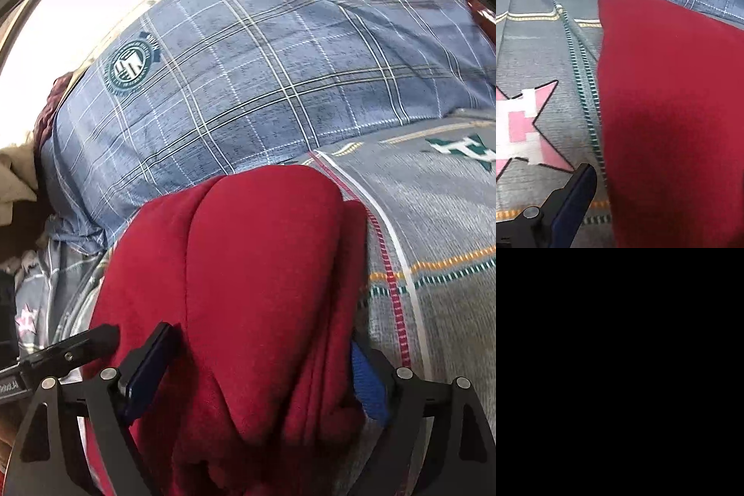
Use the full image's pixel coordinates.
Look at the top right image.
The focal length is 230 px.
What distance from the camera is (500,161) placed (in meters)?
0.14

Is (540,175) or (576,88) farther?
(576,88)

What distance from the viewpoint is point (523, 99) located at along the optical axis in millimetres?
166

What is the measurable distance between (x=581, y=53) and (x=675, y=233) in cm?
16.9

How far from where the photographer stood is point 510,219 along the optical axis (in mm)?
121

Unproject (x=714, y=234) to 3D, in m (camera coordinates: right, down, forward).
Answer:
(0.042, 0.054, 0.096)

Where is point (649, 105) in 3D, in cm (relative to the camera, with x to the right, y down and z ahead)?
(1.6, -1.0, 12.8)

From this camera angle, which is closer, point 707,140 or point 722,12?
point 707,140

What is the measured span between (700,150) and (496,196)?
0.12 meters

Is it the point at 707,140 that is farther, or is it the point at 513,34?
the point at 513,34

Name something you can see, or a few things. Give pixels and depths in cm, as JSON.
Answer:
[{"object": "pink star", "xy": [502, 132], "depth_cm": 14.8}, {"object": "folded red garment", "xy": [698, 111], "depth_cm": 12.3}]

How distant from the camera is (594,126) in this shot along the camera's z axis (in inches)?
6.62

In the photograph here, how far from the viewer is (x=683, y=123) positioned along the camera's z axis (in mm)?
121

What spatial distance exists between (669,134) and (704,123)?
0.067ft

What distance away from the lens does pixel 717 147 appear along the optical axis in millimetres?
113

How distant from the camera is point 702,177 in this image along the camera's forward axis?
0.11 metres

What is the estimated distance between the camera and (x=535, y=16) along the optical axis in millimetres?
232

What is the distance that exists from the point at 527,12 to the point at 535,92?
127 millimetres
